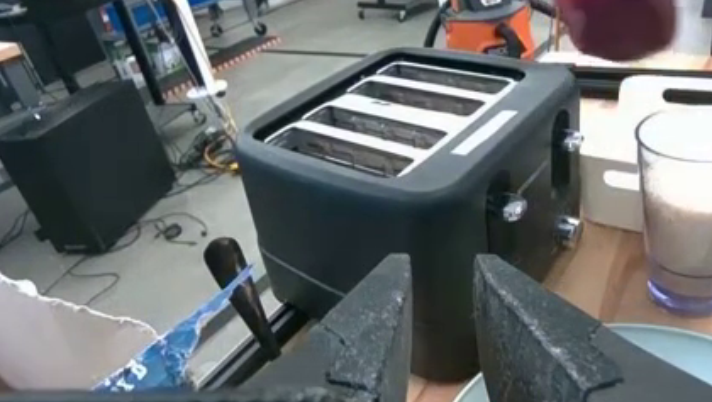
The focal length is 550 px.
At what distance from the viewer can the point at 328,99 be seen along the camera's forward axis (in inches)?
19.51

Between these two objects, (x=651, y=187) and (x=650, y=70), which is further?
(x=650, y=70)

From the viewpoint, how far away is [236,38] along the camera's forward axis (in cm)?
473.6

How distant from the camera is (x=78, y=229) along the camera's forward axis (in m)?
2.283

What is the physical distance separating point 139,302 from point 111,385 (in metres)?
2.033

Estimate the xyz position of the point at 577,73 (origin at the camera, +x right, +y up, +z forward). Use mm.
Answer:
(335, 192, 802)

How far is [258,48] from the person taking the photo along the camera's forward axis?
448.9cm

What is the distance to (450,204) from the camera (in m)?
0.336

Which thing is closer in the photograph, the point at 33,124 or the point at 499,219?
the point at 499,219

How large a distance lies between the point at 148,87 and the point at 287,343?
330.6cm

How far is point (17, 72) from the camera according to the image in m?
2.425

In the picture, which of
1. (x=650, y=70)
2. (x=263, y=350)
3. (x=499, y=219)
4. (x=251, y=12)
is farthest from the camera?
(x=251, y=12)

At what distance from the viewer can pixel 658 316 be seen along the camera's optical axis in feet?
1.357

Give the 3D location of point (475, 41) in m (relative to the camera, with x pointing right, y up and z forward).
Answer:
(0.599, 0.797, 2.686)

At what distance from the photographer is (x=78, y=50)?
11.114ft

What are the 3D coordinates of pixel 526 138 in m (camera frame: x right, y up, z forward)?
(0.123, 0.045, 0.386)

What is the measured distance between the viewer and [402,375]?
0.077 m

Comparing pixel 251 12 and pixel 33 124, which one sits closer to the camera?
pixel 33 124

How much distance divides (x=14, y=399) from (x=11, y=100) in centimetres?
308.1

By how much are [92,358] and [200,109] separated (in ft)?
11.441

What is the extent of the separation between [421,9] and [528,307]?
4608 millimetres

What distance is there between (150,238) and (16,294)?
2349 millimetres

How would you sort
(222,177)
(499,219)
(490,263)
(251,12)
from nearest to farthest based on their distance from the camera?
(490,263) < (499,219) < (222,177) < (251,12)
